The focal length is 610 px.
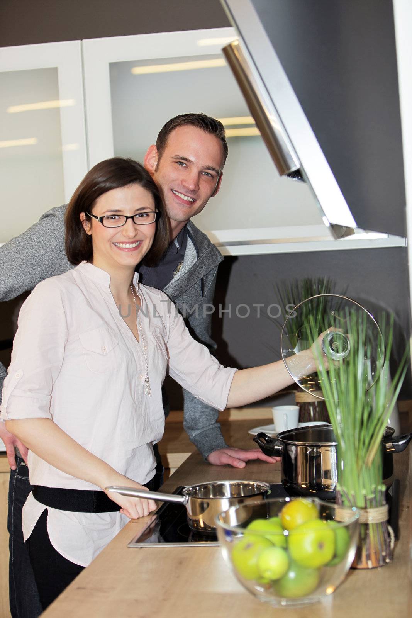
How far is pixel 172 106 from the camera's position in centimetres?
190

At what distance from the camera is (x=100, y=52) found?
6.16ft

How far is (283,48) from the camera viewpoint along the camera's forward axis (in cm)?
78

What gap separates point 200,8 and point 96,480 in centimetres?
180

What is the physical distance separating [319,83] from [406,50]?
0.74 feet

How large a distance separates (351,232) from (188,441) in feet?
3.45

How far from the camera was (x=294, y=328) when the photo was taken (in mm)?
1390

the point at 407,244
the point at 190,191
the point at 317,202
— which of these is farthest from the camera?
the point at 190,191

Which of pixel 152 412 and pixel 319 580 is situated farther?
pixel 152 412

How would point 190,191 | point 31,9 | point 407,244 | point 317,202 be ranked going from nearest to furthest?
point 407,244 → point 317,202 → point 190,191 → point 31,9

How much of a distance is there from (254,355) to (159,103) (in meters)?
1.00

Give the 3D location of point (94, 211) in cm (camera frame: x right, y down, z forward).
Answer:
(-25, -22, 136)

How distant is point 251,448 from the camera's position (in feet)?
5.86

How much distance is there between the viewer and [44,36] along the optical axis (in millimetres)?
2262

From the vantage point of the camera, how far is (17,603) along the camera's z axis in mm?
1530

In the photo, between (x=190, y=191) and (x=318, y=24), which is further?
(x=190, y=191)

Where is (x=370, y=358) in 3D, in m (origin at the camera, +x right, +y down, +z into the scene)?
(0.32, 0.10, 1.20)

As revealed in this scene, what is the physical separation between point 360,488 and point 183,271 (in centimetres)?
110

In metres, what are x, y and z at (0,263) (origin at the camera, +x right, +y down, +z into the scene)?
(-0.54, -0.12, 1.60)

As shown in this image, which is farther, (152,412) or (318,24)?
(152,412)

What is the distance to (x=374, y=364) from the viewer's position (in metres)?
1.20

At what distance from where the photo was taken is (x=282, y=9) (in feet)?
2.48

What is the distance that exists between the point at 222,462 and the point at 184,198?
74cm
